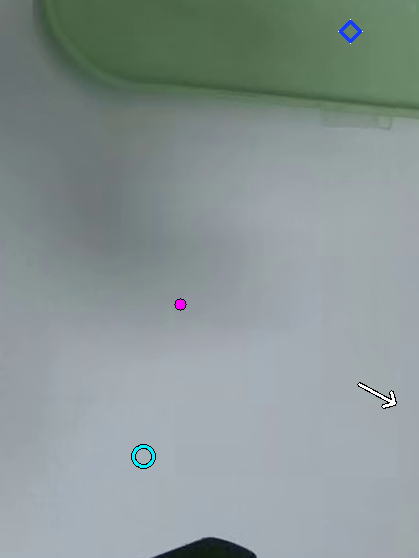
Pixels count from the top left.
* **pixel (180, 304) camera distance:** 279 mm
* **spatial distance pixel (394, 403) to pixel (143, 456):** 101 mm
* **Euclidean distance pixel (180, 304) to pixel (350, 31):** 127 mm
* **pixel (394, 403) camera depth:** 304 mm
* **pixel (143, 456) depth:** 279 mm
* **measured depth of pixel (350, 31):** 288 mm
